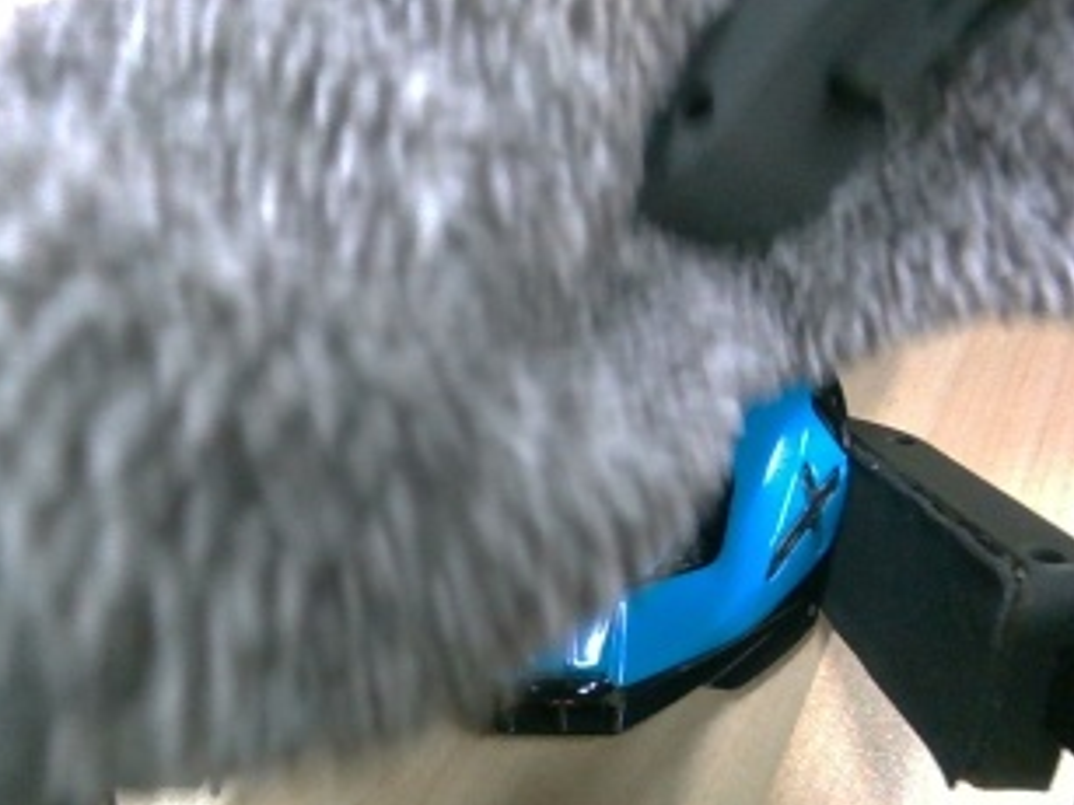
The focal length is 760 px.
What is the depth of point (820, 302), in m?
0.075
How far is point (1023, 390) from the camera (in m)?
0.121
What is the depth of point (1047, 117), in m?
0.066
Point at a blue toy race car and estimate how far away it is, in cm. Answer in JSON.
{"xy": [704, 624], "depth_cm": 8.4}
